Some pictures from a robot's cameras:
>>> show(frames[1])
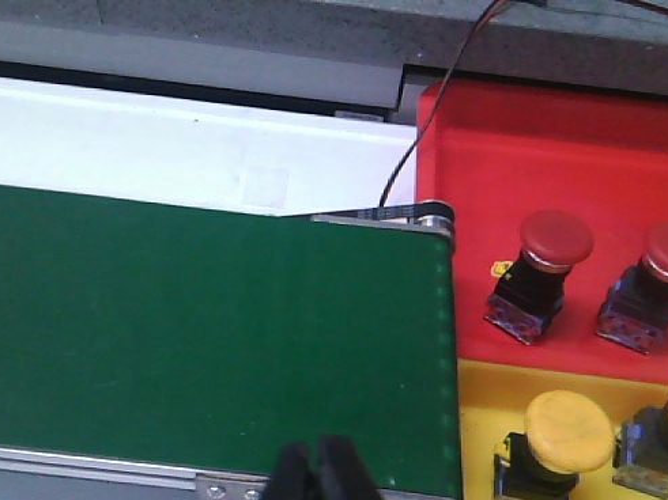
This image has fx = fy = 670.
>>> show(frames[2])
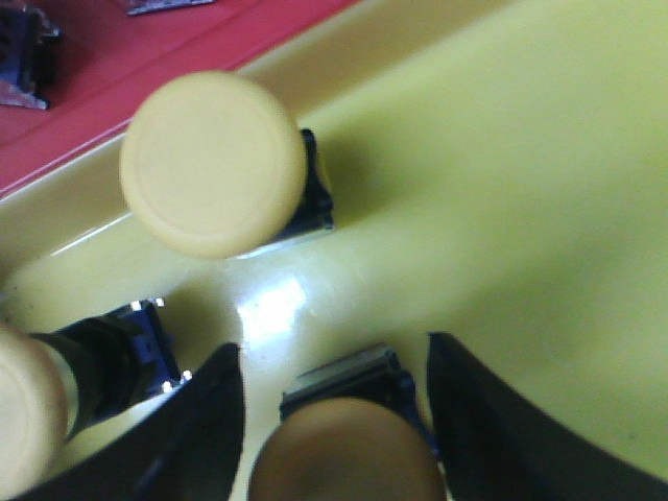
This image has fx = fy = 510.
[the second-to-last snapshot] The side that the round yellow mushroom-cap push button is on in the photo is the right.
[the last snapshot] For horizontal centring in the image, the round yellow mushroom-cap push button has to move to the right.
